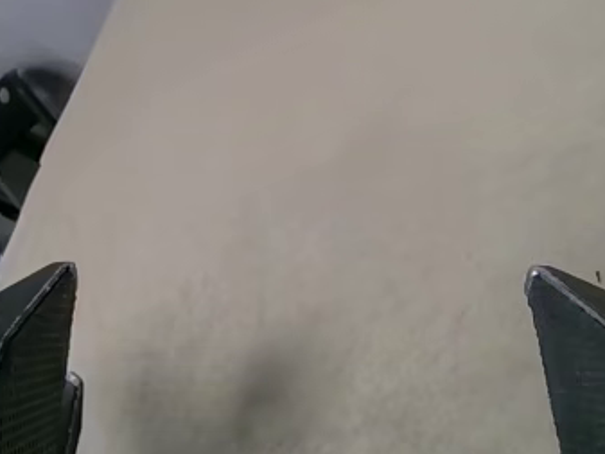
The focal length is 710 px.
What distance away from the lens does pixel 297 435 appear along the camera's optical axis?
0.772 ft

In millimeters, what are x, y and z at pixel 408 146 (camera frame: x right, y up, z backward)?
(36, 29, -255)

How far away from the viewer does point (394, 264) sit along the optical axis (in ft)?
0.77

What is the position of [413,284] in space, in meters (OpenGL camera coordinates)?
(0.033, -0.017, -0.224)

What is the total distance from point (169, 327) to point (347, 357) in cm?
11.8

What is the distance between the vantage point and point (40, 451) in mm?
85

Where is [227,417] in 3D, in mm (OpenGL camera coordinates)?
(-28, -70, -266)

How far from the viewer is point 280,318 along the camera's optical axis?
0.877ft

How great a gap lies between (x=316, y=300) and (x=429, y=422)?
70mm

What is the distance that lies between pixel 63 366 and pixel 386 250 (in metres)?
0.16

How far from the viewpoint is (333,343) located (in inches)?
9.49

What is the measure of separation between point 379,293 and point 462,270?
1.26 inches

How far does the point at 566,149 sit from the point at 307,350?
0.10 meters

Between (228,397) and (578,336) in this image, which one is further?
(228,397)

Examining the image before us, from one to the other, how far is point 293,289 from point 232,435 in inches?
2.24

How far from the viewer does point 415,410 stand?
0.666 ft

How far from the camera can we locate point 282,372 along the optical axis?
0.25 meters

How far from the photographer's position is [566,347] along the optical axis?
0.10 meters

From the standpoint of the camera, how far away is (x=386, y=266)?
0.24 meters

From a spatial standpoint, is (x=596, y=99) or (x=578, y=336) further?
(x=596, y=99)
